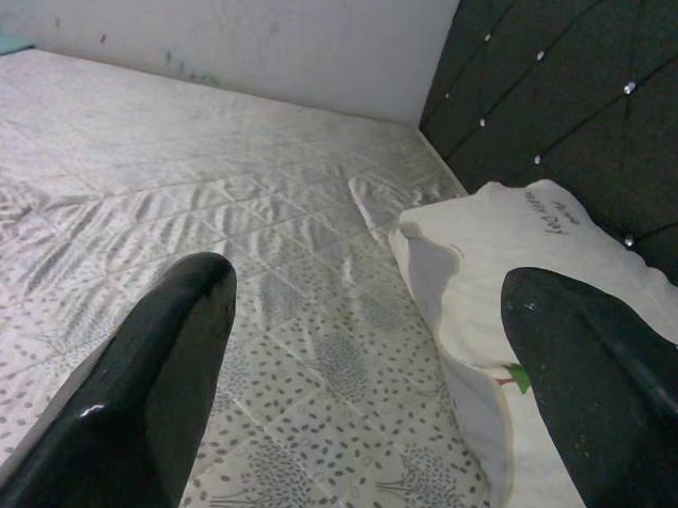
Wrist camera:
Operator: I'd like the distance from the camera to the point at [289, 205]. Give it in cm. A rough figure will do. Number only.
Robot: 82
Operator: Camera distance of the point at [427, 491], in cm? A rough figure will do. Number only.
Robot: 42
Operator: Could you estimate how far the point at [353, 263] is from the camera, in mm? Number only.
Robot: 714
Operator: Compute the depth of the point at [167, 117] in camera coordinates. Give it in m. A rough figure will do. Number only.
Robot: 1.03
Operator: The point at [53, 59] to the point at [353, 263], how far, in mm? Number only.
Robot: 1073
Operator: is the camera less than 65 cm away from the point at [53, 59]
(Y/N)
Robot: N
